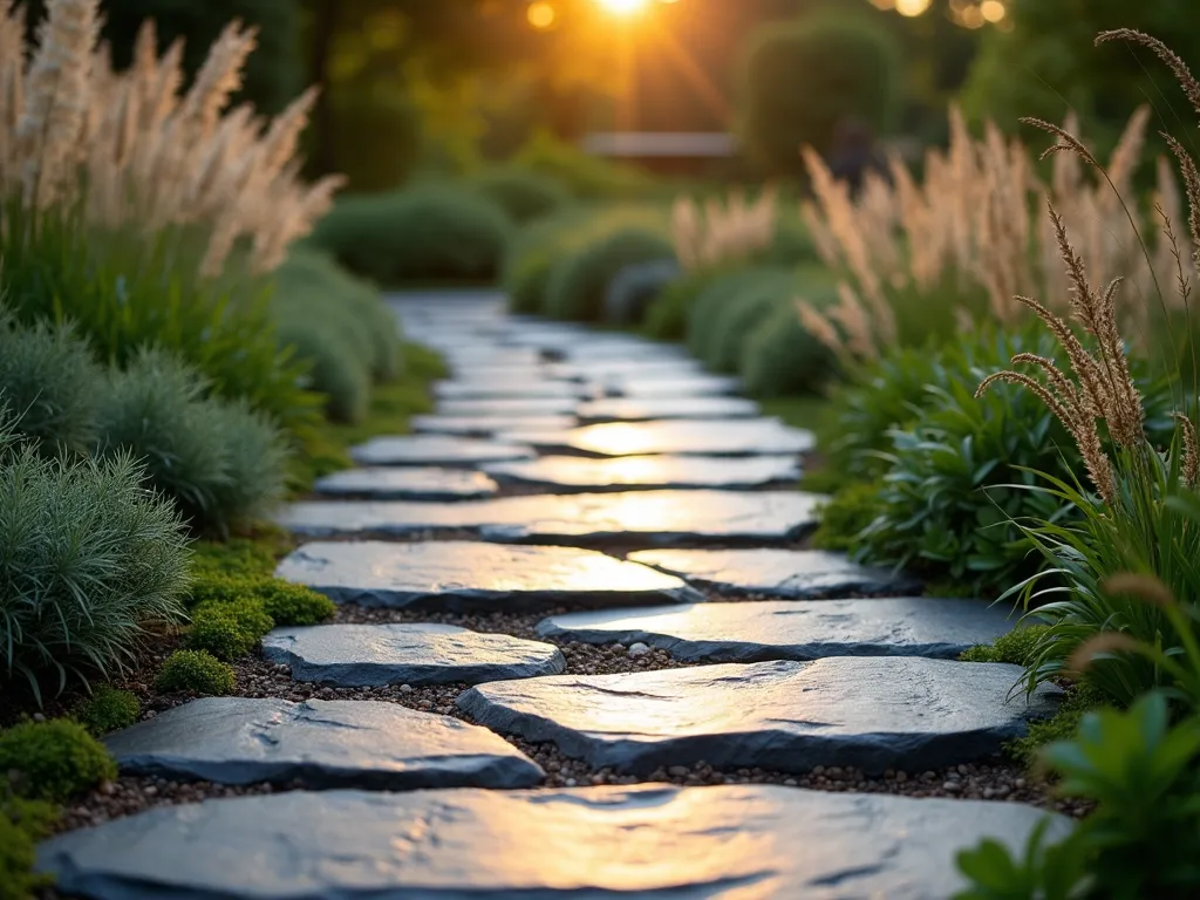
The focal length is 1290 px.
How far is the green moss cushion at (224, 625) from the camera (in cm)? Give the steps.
Edges: (188, 627), (273, 626)
True size ≈ 18.4 cm
Apparent size = sqrt((273 - 188)^2 + (627 - 626)^2) = 85 px
Depth = focal length * true size / apparent size = 1290 * 18.4 / 85 = 279.2 cm
